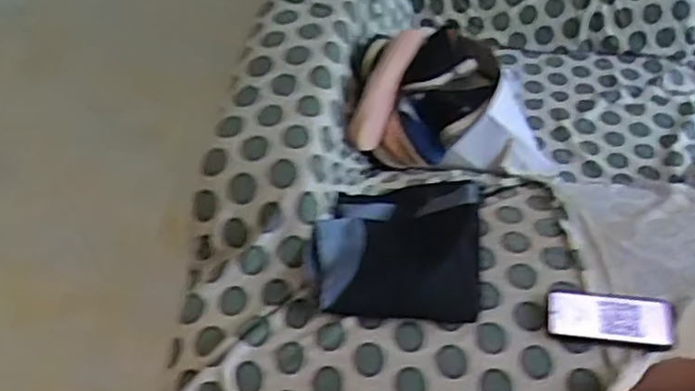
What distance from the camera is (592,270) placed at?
100.9 centimetres

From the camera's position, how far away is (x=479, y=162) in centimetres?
127.6

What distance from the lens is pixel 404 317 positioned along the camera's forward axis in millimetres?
1007

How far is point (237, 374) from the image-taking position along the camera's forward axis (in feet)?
3.28

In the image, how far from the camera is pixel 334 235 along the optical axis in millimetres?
1072

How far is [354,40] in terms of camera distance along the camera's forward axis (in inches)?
49.94

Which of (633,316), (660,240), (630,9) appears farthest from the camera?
(630,9)

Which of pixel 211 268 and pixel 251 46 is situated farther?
pixel 251 46

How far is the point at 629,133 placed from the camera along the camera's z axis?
1.44m

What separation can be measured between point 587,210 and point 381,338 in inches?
15.79

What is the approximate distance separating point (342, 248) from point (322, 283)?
6.7 centimetres

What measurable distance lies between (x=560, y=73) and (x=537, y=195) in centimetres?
48.6

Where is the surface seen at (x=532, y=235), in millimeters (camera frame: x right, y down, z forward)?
(287, 61, 1086)

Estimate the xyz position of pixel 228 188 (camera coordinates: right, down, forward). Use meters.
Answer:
(-0.182, -0.011, 1.072)

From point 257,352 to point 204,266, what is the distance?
17.7cm

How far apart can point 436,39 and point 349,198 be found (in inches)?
13.18

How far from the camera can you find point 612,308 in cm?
95.7

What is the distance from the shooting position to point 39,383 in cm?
176.2

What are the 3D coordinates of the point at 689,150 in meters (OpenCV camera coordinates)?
(0.679, -0.089, 1.397)

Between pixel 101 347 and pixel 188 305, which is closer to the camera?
pixel 188 305

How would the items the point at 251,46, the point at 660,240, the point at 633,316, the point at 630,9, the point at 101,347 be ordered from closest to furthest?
the point at 633,316
the point at 660,240
the point at 251,46
the point at 630,9
the point at 101,347

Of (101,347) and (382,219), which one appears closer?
(382,219)

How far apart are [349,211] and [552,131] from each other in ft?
1.80
